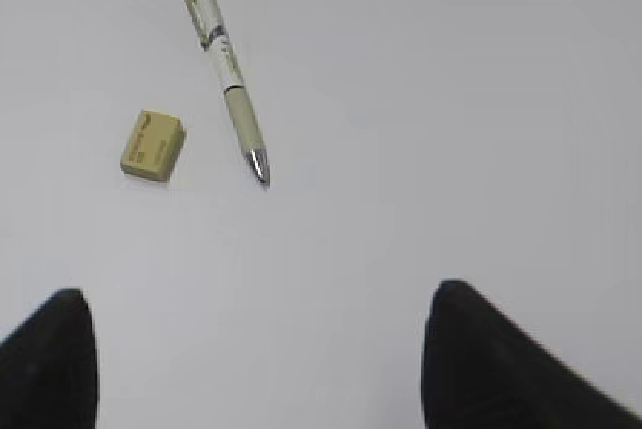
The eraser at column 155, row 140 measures 0.9 in across.
